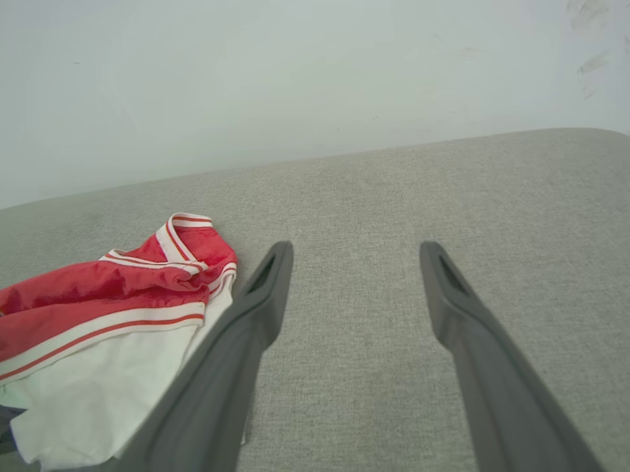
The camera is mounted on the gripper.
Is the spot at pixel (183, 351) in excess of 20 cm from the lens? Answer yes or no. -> Yes
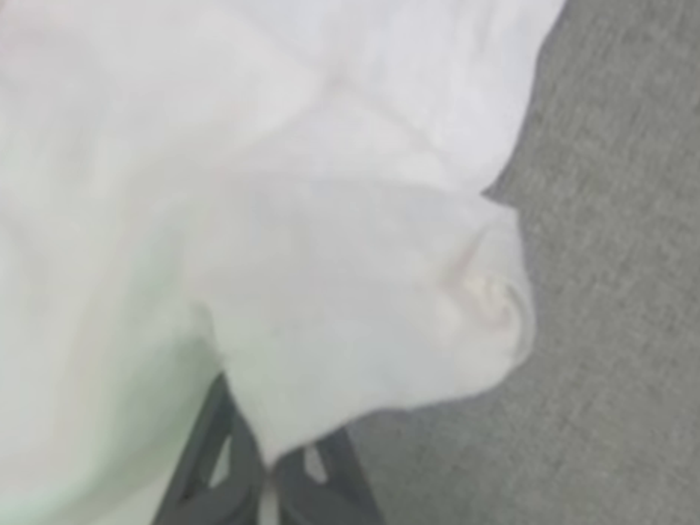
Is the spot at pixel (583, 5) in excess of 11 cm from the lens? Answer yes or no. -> Yes
